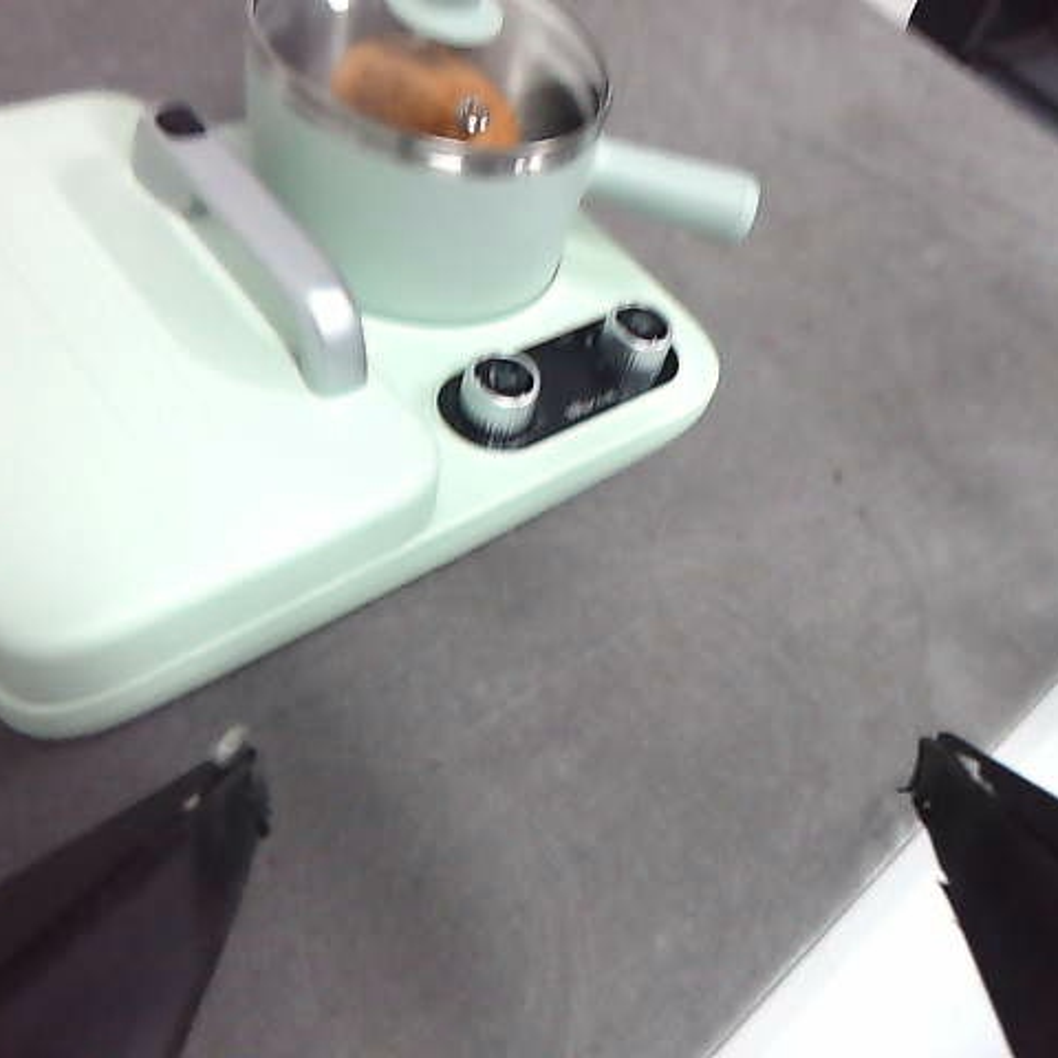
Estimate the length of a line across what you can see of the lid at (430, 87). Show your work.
Real span ≈ 14.4 cm
Opposite edges: (283, 87), (609, 87)
Apparent span = 609 - 283 = 326 px
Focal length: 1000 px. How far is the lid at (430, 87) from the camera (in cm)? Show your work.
Depth = focal length × real span / apparent span = 1000 × 14.4 / 326 = 44.2 cm
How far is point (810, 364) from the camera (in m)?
0.615
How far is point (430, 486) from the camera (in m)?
0.371
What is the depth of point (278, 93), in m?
0.395
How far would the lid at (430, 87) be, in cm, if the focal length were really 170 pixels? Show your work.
Depth = focal length × real span / apparent span = 170 × 14.4 / 326 = 7.5 cm
